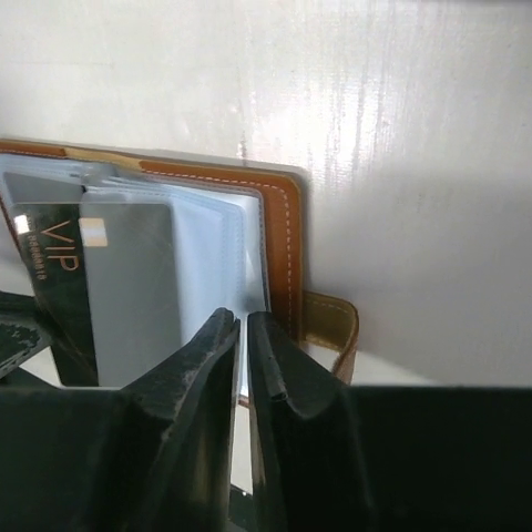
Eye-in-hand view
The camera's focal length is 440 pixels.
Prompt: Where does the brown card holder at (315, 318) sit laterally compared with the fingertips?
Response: 24 mm to the right.

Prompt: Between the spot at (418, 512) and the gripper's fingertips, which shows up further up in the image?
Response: The gripper's fingertips.

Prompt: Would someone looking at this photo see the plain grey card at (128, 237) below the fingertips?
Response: No.

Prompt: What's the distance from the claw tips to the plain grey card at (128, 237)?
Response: 49 mm.

